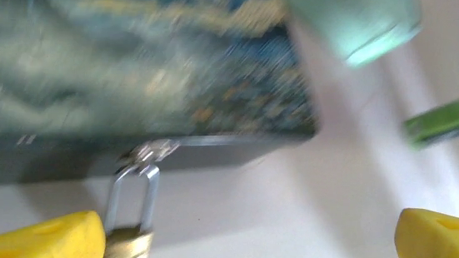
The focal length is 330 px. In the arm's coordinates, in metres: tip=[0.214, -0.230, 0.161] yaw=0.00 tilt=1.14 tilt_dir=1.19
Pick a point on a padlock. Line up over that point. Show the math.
Padlock: at (127, 249)
Where the gripper would land: (158, 247)
Offset right in the picture ≈ 0.010 m (measured in the arm's xy plane; from this camera angle, the point appears left of the landing spot)
Offset up in the picture ≈ 0.006 m
Picture right, in the arm's axes = (cos(yaw), sin(yaw)) = (cos(0.00), sin(0.00)) = (1.000, 0.000)
Picture up, in the arm's axes = (-sin(yaw), cos(yaw)) = (0.000, 1.000)
Move = offset right · picture right + offset up · picture up = 0.010 · (1.000, 0.000) + 0.006 · (0.000, 1.000) = (0.010, 0.006) m
Goal = tip + move = (0.214, -0.230) + (0.010, 0.006) = (0.224, -0.224) m
Distance to move = √(0.010² + 0.006²) = 0.012 m
Lined up before moving (within 0.02 m)? 0.012 < 0.02, so yes
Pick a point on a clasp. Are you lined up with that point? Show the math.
Clasp: at (147, 151)
Where the gripper would land: (158, 247)
Offset right in the picture ≈ -0.007 m
Offset up in the picture ≈ 0.043 m
Picture right, in the arm's axes = (cos(yaw), sin(yaw)) = (cos(0.00), sin(0.00)) = (1.000, 0.000)
Picture up, in the arm's axes = (-sin(yaw), cos(yaw)) = (0.000, 1.000)
Move = offset right · picture right + offset up · picture up = -0.007 · (1.000, 0.000) + 0.043 · (0.000, 1.000) = (-0.007, 0.043) m
Goal = tip + move = (0.214, -0.230) + (-0.007, 0.043) = (0.207, -0.187) m
Distance to move = √((-0.007)² + 0.043²) = 0.044 m
Lined up (within 0.02 m)? 0.044 ≥ 0.02, so no
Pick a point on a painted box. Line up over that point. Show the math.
Painted box: at (143, 31)
Where the gripper would land: (158, 247)
Offset right in the picture ≈ -0.025 m
Offset up in the picture ≈ 0.103 m
Picture right, in the arm's axes = (cos(yaw), sin(yaw)) = (cos(0.00), sin(0.00)) = (1.000, 0.000)
Picture up, in the arm's axes = (-sin(yaw), cos(yaw)) = (0.000, 1.000)
Move = offset right · picture right + offset up · picture up = -0.025 · (1.000, 0.000) + 0.103 · (0.000, 1.000) = (-0.025, 0.103) m
Goal = tip + move = (0.214, -0.230) + (-0.025, 0.103) = (0.189, -0.127) m
Distance to move = √((-0.025)² + 0.103²) = 0.106 m
Lined up before moving (within 0.02 m)? 0.106 ≥ 0.02, so no
